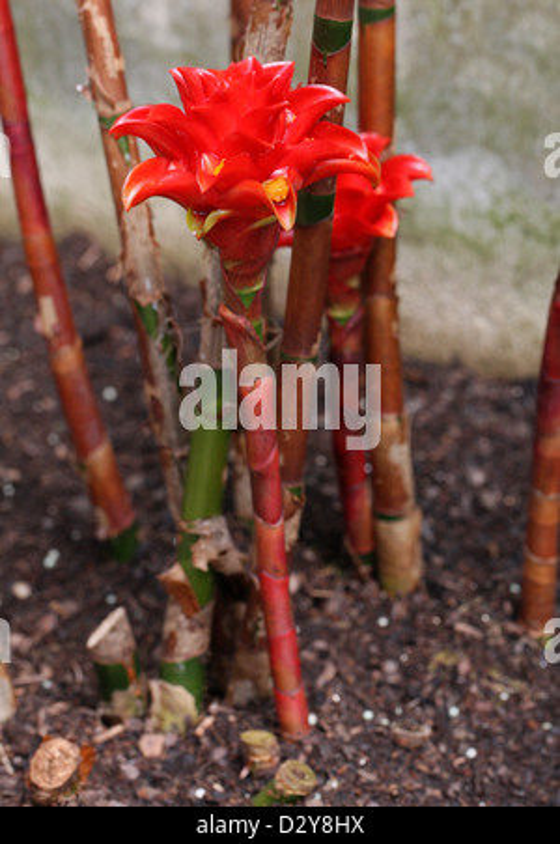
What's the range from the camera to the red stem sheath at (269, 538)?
77.9 centimetres
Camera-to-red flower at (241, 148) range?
65.4 centimetres
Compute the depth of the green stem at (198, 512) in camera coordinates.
83.3 centimetres
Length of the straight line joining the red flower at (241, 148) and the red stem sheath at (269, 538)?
21.6 centimetres
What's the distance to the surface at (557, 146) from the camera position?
104.2 centimetres
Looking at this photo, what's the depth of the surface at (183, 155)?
66.9 centimetres
